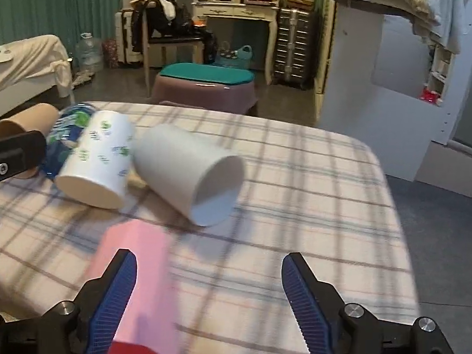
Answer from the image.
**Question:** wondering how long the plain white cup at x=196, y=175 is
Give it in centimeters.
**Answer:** 11.2 centimeters end to end.

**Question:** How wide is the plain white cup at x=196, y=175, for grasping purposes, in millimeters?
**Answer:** I'd say 65 millimeters.

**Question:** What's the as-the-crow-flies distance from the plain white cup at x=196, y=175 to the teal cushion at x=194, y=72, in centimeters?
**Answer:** About 72.1 centimeters.

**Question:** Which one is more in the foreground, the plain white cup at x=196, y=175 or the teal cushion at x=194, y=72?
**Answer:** The plain white cup is the nearer one.

